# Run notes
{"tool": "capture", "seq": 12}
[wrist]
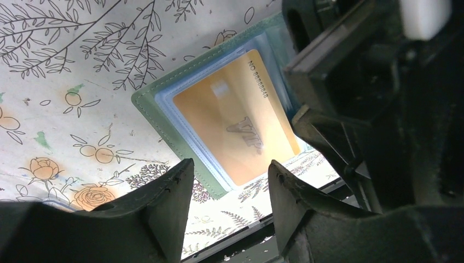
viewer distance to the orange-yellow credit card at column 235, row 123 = 14.5 centimeters
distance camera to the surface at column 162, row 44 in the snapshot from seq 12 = 12.4 centimeters
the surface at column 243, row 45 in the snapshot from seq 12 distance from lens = 12.6 centimeters
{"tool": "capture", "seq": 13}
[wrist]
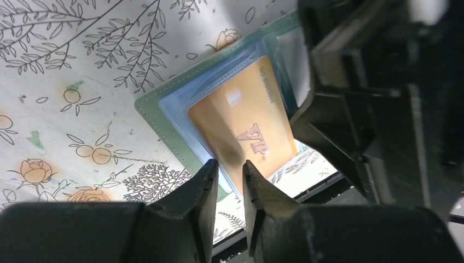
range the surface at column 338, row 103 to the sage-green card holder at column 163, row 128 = 10.3 centimeters
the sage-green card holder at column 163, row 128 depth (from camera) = 15.1 centimeters
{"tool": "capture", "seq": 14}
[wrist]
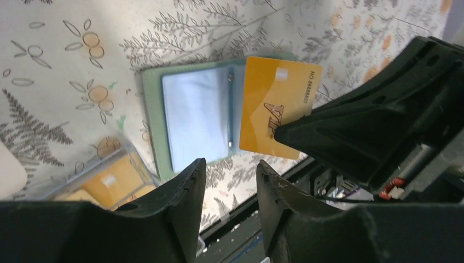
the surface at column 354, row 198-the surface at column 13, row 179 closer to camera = the surface at column 13, row 179
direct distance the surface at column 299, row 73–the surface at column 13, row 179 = 21.1 centimeters
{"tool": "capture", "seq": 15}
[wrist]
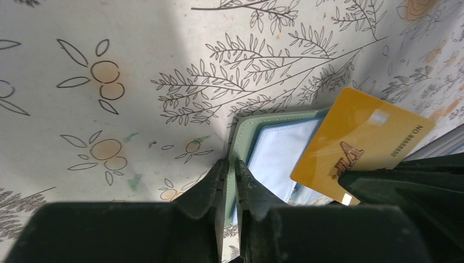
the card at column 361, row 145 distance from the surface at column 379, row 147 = 1.0 centimeters
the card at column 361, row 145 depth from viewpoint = 15.2 centimeters
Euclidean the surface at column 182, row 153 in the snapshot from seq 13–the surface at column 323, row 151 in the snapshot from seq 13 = 9.3 centimeters
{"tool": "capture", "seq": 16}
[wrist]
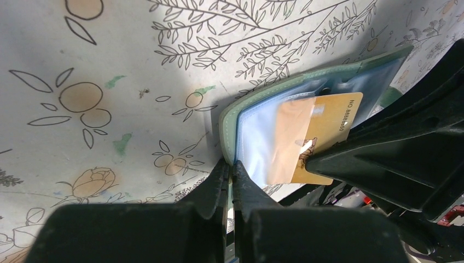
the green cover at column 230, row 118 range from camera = 12.1 centimeters
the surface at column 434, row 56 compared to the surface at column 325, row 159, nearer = the surface at column 325, row 159
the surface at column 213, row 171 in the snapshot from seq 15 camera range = 11.7 centimeters
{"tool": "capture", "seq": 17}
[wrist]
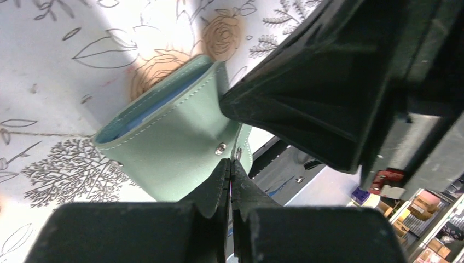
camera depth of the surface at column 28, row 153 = 10.4 centimeters
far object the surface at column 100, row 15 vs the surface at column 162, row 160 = the surface at column 162, row 160
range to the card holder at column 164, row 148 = 12.6 centimeters
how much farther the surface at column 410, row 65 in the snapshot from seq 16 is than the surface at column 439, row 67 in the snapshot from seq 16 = 7.6 centimeters
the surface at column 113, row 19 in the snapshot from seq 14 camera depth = 15.7 centimeters
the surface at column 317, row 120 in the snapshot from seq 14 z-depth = 17.5 centimeters
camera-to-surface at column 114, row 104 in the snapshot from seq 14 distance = 17.8 centimeters
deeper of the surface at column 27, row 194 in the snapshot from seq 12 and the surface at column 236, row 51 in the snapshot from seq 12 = the surface at column 27, row 194 in the snapshot from seq 12
